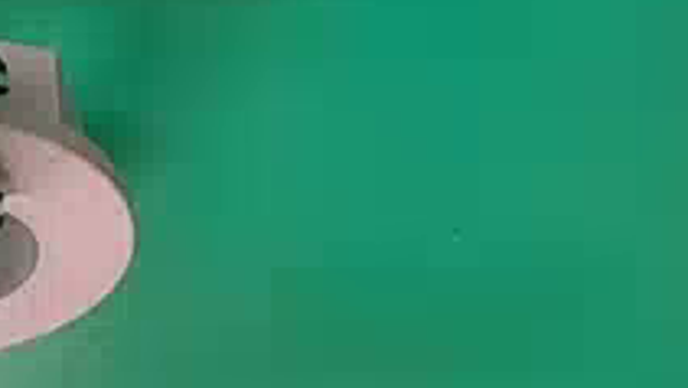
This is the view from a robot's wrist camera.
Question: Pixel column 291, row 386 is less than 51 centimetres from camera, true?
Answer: yes

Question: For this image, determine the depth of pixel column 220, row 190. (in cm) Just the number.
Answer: 28.9

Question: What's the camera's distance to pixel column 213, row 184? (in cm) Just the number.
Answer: 28.7

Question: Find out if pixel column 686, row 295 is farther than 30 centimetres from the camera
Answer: yes

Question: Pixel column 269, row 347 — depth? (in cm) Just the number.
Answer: 31.5

